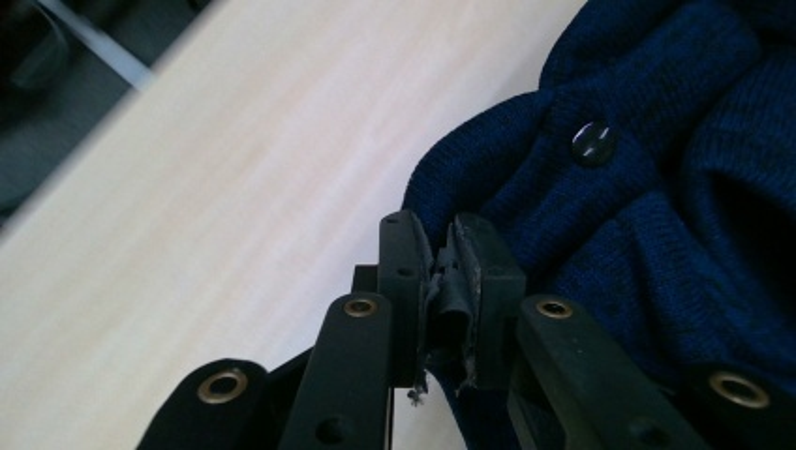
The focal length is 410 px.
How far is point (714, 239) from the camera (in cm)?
9.9
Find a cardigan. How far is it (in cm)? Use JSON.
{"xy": [658, 216], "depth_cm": 10.0}
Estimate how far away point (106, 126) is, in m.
0.272
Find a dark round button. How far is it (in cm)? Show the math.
Position in the image: (594, 143)
Endpoints: (578, 159), (610, 127)
Apparent span = sqrt((610 - 578)^2 + (159 - 127)^2) = 45 px
Real span ≈ 1.1 cm
Depth = focal length * real span / apparent span = 410 * 1.1 / 45 = 10.0 cm
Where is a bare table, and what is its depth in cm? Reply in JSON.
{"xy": [233, 188], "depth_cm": 23.3}
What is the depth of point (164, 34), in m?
1.261
